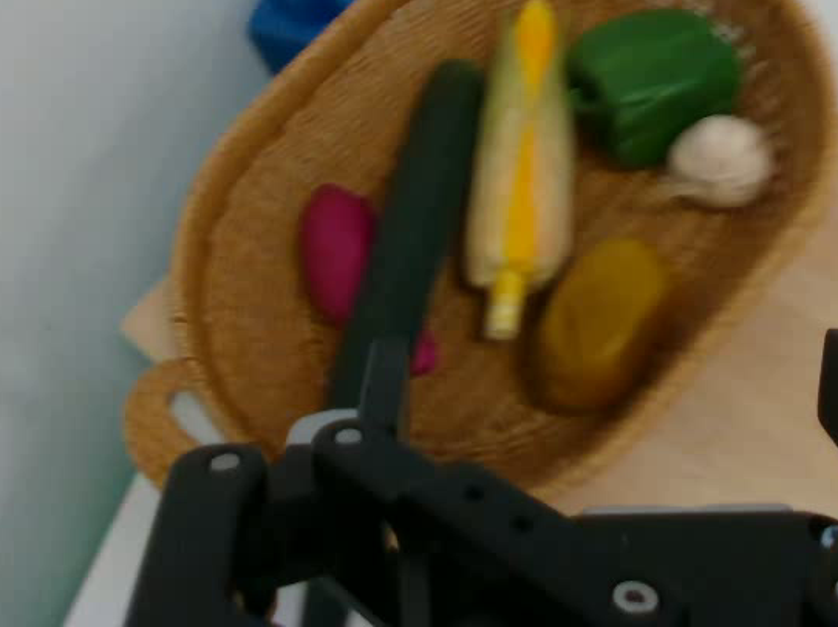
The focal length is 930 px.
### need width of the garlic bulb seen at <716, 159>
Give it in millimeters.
52 mm

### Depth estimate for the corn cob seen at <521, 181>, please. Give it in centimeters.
47.6 cm

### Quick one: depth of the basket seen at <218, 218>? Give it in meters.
0.497 m

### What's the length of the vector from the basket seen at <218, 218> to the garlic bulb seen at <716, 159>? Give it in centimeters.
26.0 cm

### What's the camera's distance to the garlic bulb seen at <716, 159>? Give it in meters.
0.473 m

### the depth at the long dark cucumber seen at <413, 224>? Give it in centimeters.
46.0 cm

